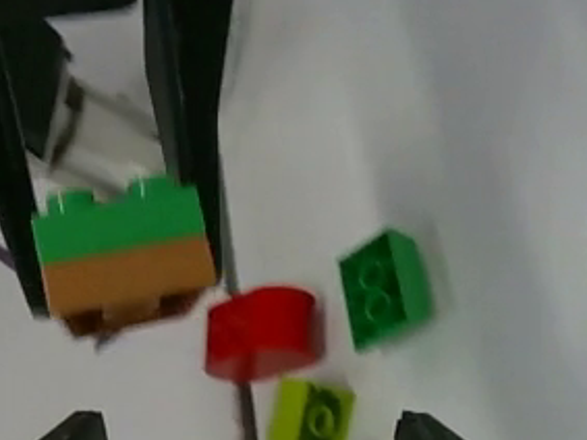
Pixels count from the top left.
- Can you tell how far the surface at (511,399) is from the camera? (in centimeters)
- 31 centimeters
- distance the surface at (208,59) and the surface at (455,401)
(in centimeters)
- 21 centimeters
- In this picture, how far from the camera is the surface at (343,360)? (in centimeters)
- 38 centimeters
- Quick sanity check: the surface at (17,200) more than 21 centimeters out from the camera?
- No
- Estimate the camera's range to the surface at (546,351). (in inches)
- 12 inches
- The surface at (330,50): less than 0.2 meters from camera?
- No
